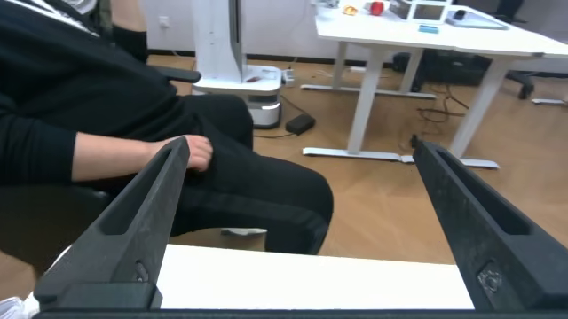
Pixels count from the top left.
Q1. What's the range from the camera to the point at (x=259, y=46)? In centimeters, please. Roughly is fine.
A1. 305 cm

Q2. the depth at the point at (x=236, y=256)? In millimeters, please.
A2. 368 mm

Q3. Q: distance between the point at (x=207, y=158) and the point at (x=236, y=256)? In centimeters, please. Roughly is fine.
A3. 26 cm

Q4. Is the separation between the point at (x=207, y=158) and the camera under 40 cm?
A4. no

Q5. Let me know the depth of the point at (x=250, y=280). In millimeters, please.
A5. 344 mm

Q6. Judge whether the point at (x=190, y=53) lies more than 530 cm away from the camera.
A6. no

